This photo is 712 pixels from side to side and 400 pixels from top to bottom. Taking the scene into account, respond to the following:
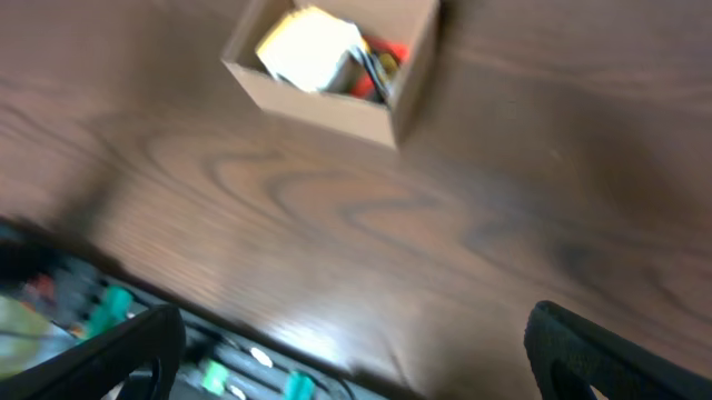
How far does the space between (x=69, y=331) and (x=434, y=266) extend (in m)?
0.411

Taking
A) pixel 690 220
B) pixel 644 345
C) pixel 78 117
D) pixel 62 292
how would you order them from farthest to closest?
pixel 78 117 > pixel 62 292 > pixel 690 220 > pixel 644 345

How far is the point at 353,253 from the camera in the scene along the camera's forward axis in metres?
0.399

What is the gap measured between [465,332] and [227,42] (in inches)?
19.32

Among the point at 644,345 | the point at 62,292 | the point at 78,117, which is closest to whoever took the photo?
the point at 644,345

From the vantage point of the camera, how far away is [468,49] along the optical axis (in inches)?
17.77

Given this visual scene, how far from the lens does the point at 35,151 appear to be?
519 millimetres

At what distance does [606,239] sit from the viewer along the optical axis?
36.1 cm

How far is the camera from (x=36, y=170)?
1.669 ft

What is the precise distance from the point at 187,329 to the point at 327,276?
16.0 centimetres

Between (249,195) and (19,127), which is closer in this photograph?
(249,195)

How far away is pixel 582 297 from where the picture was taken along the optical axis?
349 millimetres

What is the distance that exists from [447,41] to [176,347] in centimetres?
46.9

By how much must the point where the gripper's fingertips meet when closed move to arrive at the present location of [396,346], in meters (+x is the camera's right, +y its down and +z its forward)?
(0.045, 0.115, 0.270)

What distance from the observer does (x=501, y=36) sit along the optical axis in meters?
0.449

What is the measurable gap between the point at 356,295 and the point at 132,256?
28.4cm

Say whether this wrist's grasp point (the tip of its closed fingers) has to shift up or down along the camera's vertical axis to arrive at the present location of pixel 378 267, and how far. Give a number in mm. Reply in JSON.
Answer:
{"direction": "down", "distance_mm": 39}

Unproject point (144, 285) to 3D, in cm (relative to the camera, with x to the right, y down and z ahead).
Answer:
(-25.1, 10.4, 43.1)

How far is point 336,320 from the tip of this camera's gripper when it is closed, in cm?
30.2

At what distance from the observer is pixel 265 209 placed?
1.419 ft

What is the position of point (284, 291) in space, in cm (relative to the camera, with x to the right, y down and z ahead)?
(-7.6, 10.3, 40.0)

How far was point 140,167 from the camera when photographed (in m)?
0.481

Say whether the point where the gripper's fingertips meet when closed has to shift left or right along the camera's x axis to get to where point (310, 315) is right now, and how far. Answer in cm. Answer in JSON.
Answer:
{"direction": "left", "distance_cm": 4.5}

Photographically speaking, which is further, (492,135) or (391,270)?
(492,135)

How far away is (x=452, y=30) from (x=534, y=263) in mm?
305

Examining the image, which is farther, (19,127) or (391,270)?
(19,127)

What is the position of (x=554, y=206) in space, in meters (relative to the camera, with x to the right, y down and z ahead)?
(0.213, 0.008, 0.379)
